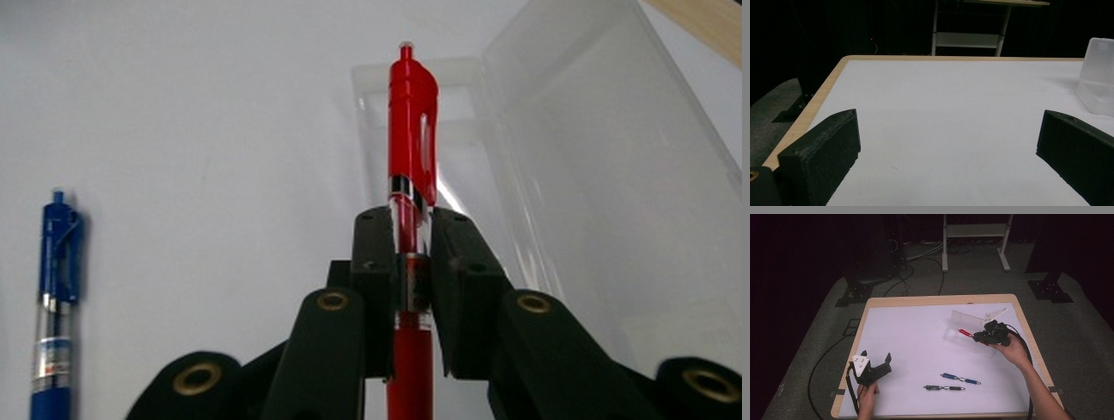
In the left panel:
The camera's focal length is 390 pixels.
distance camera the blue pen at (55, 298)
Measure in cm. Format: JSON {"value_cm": 17.0}
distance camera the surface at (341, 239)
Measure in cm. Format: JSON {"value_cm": 19.1}
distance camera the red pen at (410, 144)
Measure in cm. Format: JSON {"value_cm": 10.2}
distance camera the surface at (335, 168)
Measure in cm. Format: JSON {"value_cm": 20.8}
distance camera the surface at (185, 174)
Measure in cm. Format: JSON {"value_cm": 20.6}
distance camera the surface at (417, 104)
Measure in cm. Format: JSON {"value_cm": 10.7}
